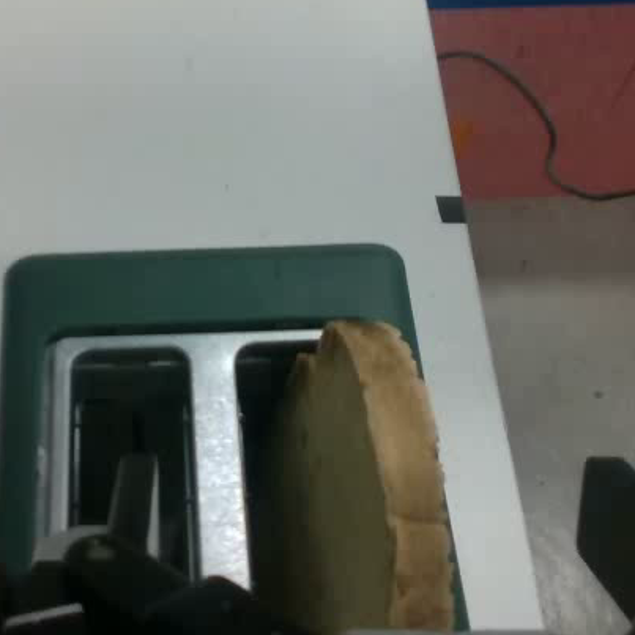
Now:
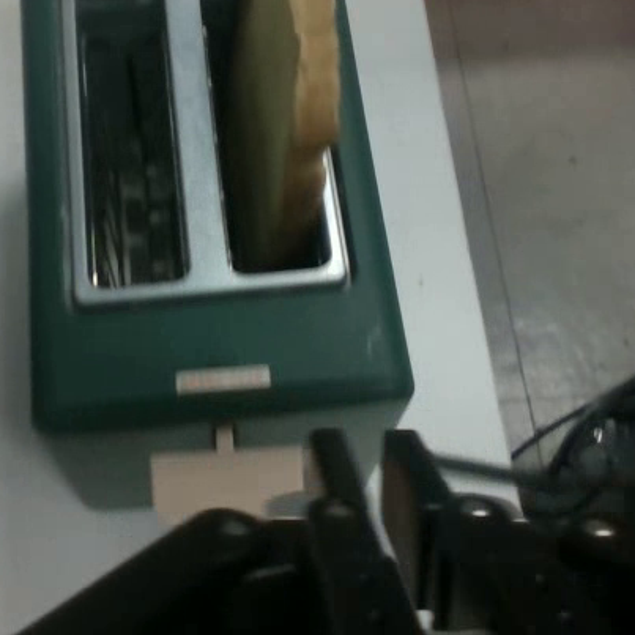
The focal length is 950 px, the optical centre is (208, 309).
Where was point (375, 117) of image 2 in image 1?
hidden
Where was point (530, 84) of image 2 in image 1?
[550, 307]
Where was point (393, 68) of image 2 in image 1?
[444, 376]
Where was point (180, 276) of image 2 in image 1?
out of view
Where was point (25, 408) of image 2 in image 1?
out of view
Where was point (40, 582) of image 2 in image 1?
out of view
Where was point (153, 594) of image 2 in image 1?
on the gripper
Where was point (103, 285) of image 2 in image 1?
out of view
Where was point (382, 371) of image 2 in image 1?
out of view
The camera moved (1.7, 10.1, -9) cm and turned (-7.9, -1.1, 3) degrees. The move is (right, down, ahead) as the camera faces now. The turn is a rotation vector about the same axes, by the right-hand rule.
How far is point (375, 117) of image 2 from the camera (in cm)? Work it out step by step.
Same point in image 1: hidden, so can't triangulate
Estimated depth ≈ 53.4 cm
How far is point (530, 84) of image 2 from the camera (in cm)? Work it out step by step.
Same point in image 1: (550, 307)
Lens distortion: small
Without the rotation = (550, 307) rotated by (7.9, 1.1, -3) degrees = (571, 156)
Disparity in y = 156 − 84 = 72 px
Pixels from centre = 156 − 309 = -153 px
Depth = (focal length × move down − pixels from centre × move ahead) / disparity = (950 × 10.1 − (-153) × (-9)) / 72 = (9595 − 1377) / 72 = 8218 / 72 = 114.1 cm
